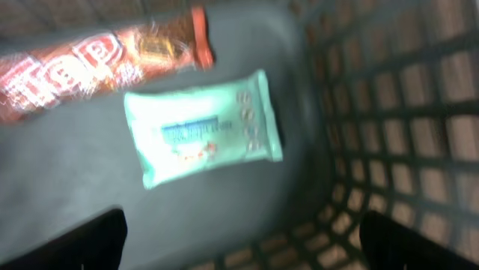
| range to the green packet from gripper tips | 132 millimetres |
